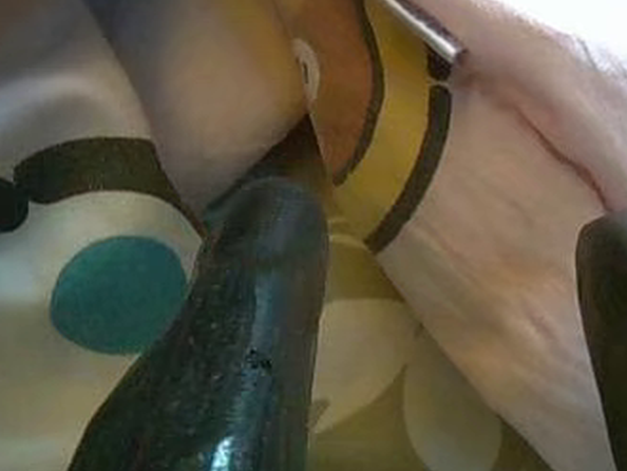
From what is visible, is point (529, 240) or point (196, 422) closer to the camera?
point (196, 422)

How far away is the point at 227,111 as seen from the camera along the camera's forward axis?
0.160m

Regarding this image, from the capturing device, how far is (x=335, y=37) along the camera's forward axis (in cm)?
14.5

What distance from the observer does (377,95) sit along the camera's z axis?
0.471 feet

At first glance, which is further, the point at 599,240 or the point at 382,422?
the point at 382,422

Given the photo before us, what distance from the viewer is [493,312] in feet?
0.475

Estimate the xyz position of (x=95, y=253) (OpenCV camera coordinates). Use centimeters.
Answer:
(-4.1, 0.3, 15.2)

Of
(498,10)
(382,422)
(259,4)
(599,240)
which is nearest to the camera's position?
(599,240)

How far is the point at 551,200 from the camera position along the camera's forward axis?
145 mm

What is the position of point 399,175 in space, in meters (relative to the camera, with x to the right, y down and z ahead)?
(0.016, -0.011, 0.145)

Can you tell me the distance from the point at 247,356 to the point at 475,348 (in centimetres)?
8.8

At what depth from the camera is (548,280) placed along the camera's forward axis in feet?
0.471

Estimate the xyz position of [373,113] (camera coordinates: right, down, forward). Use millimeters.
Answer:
(11, -23, 144)

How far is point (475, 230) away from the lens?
145mm

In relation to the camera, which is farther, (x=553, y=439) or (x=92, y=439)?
(x=553, y=439)

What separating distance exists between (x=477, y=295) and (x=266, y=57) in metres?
0.065

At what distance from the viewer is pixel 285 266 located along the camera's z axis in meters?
0.083

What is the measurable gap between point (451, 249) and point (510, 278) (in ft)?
0.041

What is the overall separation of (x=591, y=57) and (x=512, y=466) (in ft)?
0.345

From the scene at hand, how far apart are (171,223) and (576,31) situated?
87mm

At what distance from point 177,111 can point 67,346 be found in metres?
0.051

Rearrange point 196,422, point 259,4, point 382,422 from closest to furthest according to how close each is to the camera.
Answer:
point 196,422 → point 259,4 → point 382,422

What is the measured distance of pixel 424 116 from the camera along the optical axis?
14.3 centimetres
